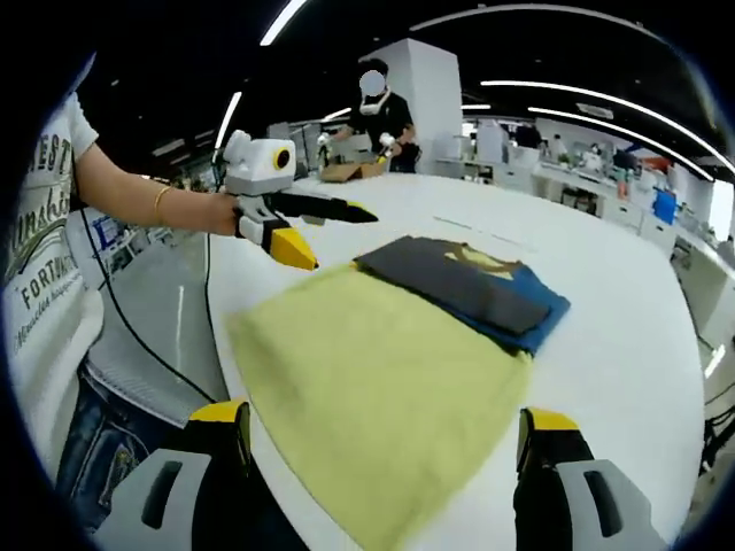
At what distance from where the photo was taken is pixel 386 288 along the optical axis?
1.184 feet

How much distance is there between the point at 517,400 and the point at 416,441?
0.103 meters

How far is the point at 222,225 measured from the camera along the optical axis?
0.810 feet

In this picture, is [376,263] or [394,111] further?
[394,111]

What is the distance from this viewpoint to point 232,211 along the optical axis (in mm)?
231

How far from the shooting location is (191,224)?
0.238 metres

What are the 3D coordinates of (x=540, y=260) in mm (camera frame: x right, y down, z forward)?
(306, -67, 389)

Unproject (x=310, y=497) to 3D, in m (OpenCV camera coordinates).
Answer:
(-0.056, 0.165, 0.141)

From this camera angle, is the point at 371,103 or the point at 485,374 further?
the point at 371,103

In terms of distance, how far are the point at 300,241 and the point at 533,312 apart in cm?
28.4

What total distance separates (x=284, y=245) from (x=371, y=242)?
0.328 metres

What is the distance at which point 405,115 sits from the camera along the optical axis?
135.2cm

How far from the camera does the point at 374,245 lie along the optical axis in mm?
492

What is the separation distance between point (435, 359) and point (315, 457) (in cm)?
15.4

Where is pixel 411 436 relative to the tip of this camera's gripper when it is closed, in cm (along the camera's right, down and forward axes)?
(1.6, 6.5, 5.4)

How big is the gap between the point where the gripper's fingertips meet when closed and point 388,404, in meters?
0.095

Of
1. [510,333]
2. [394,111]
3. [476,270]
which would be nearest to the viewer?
[510,333]

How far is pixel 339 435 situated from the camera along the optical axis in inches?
7.42

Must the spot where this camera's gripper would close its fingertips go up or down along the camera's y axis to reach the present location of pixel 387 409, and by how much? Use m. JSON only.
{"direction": "down", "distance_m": 0.049}

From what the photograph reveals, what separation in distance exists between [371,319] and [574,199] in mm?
4869

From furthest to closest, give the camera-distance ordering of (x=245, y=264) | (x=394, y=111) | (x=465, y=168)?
(x=465, y=168) → (x=394, y=111) → (x=245, y=264)

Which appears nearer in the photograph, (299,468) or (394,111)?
(299,468)

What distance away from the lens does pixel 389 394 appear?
22.0 centimetres

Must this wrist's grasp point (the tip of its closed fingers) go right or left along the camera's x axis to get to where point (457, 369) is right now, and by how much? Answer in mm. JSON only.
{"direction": "right", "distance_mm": 68}

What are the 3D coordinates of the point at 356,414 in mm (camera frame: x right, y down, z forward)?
(-21, 110, 205)

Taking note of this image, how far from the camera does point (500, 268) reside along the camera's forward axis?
0.372 m

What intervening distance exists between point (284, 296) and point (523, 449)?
376 millimetres
